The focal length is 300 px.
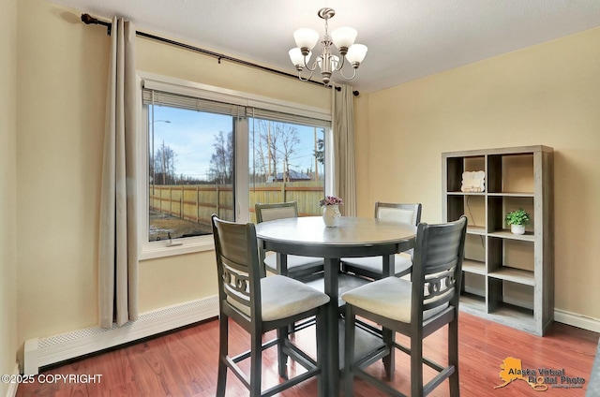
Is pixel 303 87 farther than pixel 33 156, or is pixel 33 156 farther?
pixel 303 87

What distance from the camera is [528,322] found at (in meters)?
2.47

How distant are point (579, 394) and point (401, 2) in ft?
8.47

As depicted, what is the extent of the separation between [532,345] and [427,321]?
1.51 meters

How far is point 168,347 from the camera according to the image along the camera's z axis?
7.40ft

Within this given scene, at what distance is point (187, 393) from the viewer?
5.73 ft

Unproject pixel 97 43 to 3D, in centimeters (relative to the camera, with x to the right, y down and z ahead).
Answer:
(-146, -112, 219)

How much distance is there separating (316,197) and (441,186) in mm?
1393

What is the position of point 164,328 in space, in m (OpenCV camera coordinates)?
(-1.09, 1.05, 2.44)

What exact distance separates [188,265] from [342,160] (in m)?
2.05

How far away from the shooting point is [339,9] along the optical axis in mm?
2090

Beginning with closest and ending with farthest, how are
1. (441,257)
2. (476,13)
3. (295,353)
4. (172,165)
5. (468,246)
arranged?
(441,257) < (295,353) < (476,13) < (172,165) < (468,246)

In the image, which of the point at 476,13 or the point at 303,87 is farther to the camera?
the point at 303,87

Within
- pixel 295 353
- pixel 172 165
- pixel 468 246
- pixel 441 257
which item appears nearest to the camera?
pixel 441 257

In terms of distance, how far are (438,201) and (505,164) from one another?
741 mm

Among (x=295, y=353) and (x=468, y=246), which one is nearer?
(x=295, y=353)

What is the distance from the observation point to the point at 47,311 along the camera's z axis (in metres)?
2.04

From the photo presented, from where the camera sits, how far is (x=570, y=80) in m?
2.48

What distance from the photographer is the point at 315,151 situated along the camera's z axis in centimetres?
365

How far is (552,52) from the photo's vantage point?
8.38 feet

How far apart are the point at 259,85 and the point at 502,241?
2.79 metres

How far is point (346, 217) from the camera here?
8.30 ft

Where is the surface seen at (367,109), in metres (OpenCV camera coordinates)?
(0.89, -1.19, 4.03)
